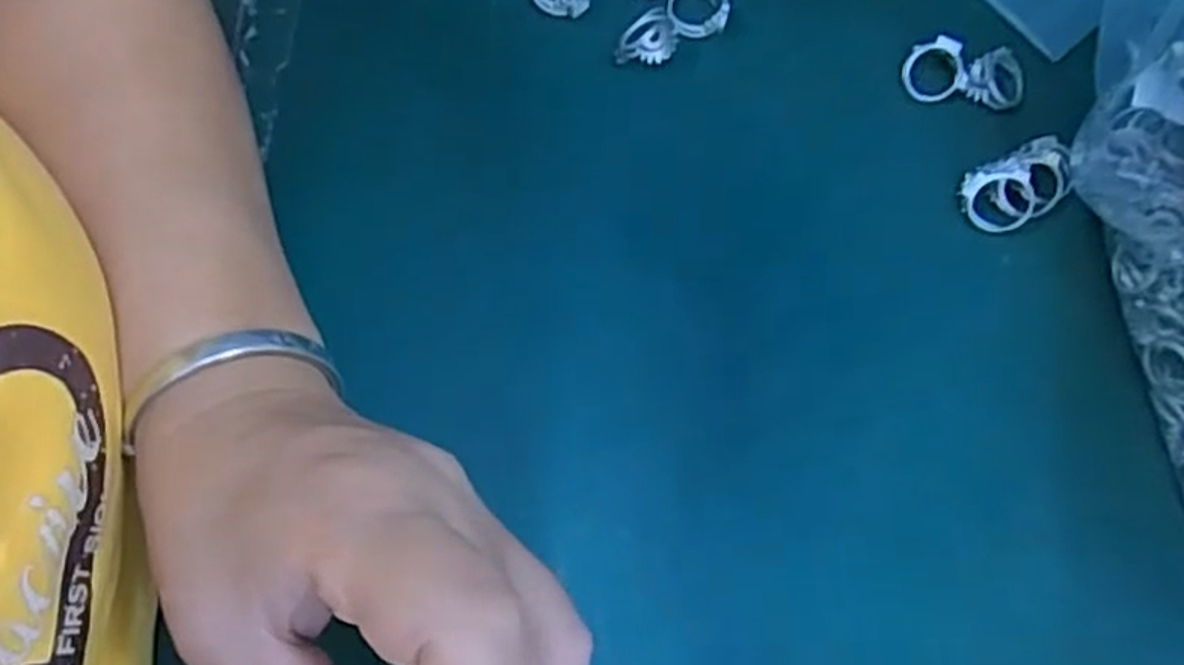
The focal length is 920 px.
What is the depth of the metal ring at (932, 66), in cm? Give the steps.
Edge pixels: (937, 36), (937, 104)
Actual span ~ 2.4 cm
Span in the image = 104 - 36 = 68 px
Depth = focal length * actual span / span in the image = 920 * 2.4 / 68 = 32.5 cm
